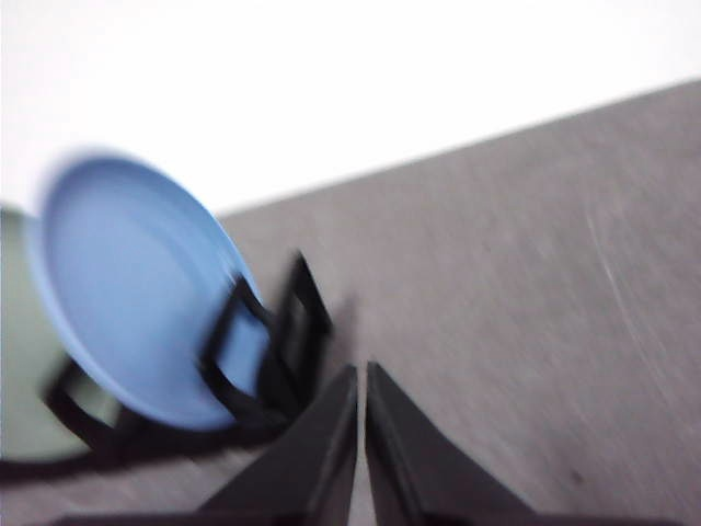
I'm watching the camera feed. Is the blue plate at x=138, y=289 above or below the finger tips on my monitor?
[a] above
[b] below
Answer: [a] above
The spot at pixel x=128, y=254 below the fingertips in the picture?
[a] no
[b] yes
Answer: [a] no
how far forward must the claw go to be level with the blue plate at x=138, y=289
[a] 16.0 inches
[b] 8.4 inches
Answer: [b] 8.4 inches
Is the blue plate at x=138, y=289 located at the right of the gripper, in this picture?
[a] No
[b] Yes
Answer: [a] No
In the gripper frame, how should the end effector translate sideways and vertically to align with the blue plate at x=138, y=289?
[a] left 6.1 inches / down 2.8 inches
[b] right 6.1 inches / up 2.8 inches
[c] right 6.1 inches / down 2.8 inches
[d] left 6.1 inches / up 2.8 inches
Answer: [a] left 6.1 inches / down 2.8 inches
